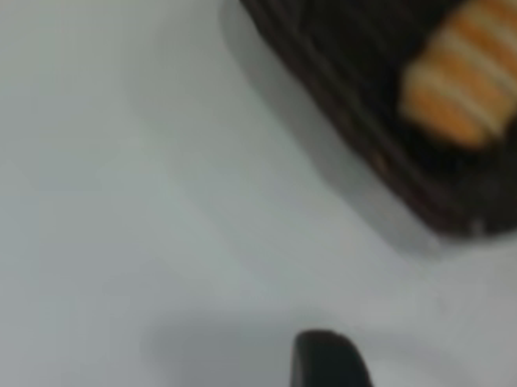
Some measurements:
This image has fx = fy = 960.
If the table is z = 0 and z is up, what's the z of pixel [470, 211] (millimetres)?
~94 mm
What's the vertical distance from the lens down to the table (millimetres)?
~545 mm
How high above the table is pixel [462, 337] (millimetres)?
~0 mm
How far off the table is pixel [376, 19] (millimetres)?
~21 mm
